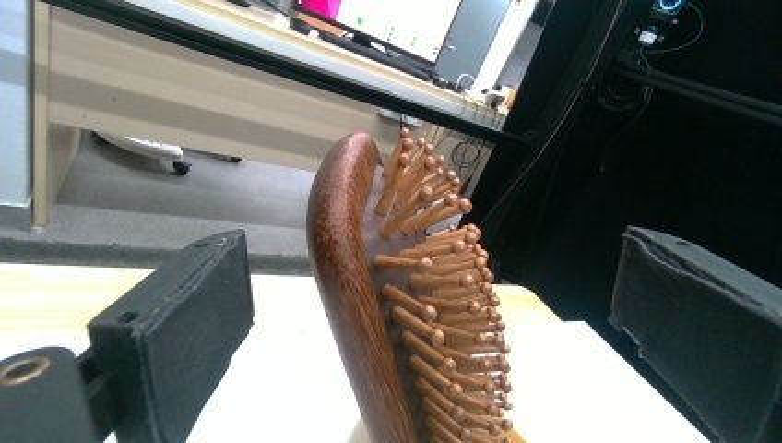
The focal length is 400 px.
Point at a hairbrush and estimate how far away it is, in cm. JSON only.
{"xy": [402, 279], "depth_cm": 7.9}
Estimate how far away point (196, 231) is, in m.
1.380
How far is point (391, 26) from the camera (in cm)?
155.3
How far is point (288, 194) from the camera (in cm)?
188.3
